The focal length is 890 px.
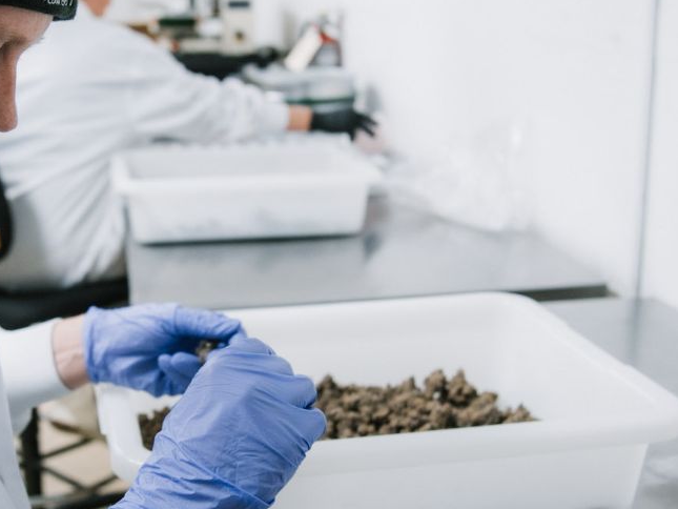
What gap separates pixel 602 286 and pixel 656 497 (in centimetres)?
69

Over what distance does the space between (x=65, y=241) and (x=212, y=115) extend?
1.87 ft

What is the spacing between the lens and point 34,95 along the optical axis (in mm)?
2239

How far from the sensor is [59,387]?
126 centimetres

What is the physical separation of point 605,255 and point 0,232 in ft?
4.53

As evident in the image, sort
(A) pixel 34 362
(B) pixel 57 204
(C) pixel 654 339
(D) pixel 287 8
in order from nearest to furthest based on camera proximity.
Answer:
(A) pixel 34 362 → (C) pixel 654 339 → (B) pixel 57 204 → (D) pixel 287 8

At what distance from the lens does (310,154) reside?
7.68 ft

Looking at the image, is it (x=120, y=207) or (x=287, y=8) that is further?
(x=287, y=8)

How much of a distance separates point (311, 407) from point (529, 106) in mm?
1205

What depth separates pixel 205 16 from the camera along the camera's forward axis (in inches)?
231

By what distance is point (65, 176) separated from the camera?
2268 mm

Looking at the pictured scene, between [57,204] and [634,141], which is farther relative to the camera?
[57,204]

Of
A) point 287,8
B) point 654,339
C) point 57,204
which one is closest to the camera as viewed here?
point 654,339

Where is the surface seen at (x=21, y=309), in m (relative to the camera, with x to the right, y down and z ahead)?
(-0.79, 0.14, 2.15)

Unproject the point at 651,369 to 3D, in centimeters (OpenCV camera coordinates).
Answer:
(46, 17, 142)

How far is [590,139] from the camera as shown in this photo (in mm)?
1823

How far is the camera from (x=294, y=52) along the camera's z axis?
12.2 feet

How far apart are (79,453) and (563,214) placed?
1811mm

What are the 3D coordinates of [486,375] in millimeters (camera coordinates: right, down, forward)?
(224, 190, 1433)

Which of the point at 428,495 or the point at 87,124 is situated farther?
the point at 87,124

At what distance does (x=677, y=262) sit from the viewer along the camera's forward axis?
1.64m

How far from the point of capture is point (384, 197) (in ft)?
8.02

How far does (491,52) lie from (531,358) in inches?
42.4
